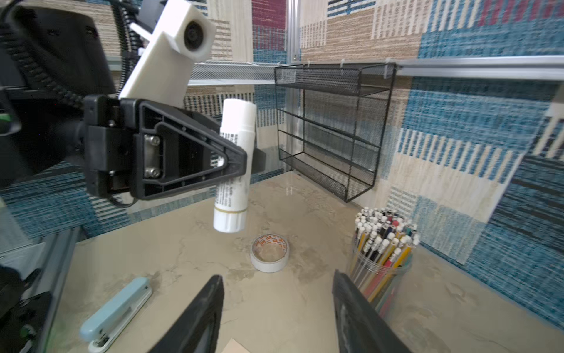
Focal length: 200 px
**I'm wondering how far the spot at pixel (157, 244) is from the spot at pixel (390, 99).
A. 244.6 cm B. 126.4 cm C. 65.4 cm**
C

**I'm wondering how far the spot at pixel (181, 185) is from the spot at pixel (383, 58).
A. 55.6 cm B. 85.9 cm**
A

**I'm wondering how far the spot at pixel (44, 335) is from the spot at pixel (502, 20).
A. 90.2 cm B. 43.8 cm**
A

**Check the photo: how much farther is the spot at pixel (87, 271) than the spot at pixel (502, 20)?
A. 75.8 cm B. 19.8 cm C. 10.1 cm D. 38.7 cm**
C

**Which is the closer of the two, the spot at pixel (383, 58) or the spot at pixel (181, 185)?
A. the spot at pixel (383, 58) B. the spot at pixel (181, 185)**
B

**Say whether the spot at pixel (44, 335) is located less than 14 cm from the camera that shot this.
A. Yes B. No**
B

